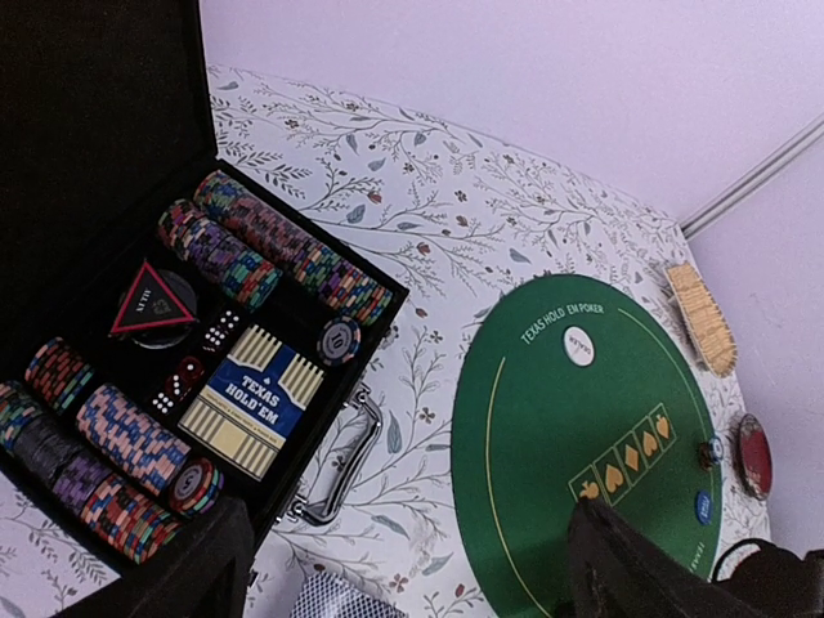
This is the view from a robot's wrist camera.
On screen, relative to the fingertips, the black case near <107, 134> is higher.
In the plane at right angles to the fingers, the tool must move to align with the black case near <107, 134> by 20 cm left and 9 cm up.
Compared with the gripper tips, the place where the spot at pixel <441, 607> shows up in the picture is lower.
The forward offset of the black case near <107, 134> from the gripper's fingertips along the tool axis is 20 cm.
